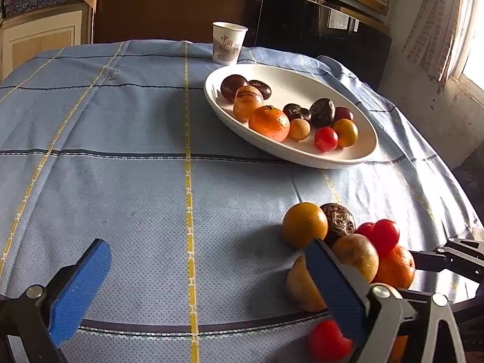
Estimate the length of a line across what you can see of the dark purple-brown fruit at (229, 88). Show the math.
Physical span ≈ 3.7 cm
Edge pixels: (223, 96), (241, 75)
Span in the image = √((241 - 223)² + (96 - 75)²) = 28 px
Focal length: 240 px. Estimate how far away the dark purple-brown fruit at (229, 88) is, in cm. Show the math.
Depth = focal length × physical span / span in the image = 240 × 3.7 / 28 = 31.7 cm
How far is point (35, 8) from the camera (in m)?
0.864
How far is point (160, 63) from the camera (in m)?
0.435
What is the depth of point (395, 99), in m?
1.234
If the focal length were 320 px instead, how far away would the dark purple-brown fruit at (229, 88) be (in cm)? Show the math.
Depth = focal length × physical span / span in the image = 320 × 3.7 / 28 = 42.3 cm
